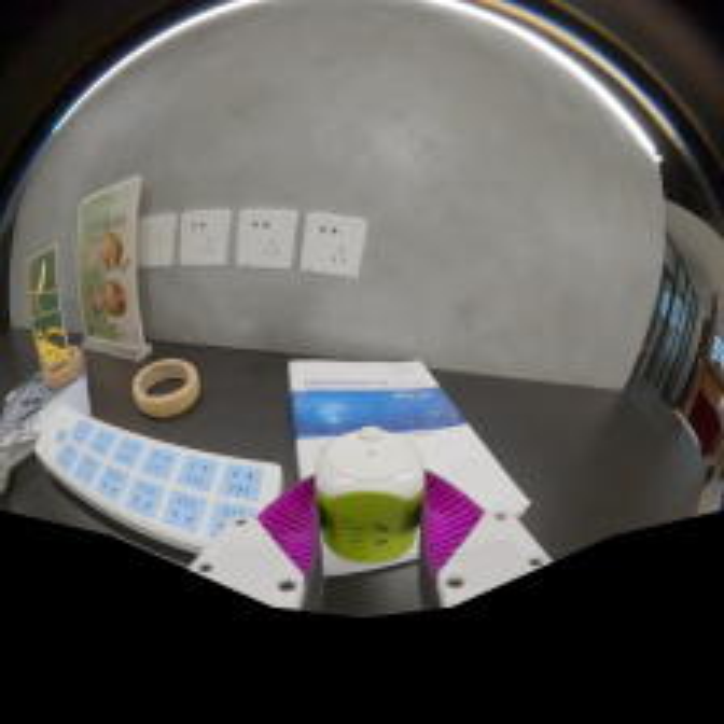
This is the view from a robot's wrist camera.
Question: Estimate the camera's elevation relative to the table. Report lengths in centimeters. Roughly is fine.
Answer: 23

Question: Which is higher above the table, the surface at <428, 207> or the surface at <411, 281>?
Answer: surface at <428, 207>

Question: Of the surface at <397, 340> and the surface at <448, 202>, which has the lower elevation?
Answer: surface at <397, 340>

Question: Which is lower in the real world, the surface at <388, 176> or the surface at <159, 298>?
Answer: surface at <159, 298>

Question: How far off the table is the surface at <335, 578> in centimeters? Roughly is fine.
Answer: 0

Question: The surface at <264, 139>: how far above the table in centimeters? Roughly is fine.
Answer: 35

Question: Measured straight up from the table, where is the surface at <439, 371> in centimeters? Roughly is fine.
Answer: 0

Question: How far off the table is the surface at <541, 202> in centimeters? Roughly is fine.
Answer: 35

